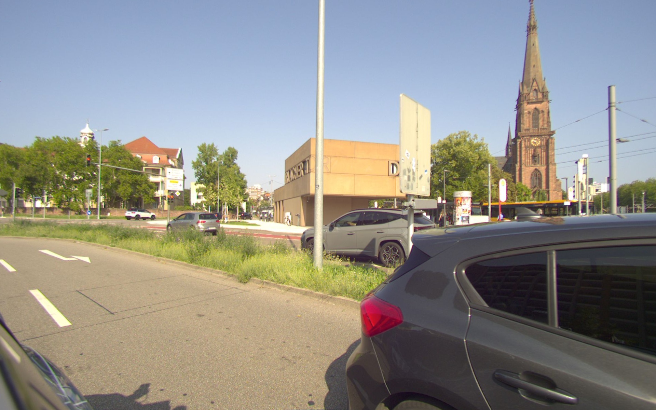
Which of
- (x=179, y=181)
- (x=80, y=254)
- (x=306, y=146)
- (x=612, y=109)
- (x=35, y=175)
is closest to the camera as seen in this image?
(x=80, y=254)

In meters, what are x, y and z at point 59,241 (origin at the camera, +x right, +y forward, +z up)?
(-12.45, 16.13, -1.72)

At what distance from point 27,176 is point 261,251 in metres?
77.6

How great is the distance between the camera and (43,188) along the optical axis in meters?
66.9

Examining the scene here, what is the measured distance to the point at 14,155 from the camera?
78916 millimetres

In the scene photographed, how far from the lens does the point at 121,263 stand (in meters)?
9.69

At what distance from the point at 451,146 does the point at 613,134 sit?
64.8 meters

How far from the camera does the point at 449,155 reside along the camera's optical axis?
7970cm

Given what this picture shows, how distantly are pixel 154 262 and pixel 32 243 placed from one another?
403 inches

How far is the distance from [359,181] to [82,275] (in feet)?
79.2

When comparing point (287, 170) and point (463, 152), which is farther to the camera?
point (463, 152)

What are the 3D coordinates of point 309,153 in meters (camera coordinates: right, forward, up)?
(-1.13, 29.03, 4.15)

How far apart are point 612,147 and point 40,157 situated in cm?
10060

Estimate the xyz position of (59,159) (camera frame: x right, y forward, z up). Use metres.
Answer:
(-61.60, 79.82, 10.20)

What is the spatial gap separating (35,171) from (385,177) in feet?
239

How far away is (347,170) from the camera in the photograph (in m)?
29.8

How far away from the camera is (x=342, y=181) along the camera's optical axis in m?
29.7

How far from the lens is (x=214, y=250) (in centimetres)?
872

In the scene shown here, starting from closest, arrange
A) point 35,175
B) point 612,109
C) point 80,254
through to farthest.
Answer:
point 80,254 → point 612,109 → point 35,175

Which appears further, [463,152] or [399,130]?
[463,152]

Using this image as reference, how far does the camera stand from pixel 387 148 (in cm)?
3095

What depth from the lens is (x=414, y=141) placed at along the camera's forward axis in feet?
19.2

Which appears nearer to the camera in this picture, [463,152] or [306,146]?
[306,146]
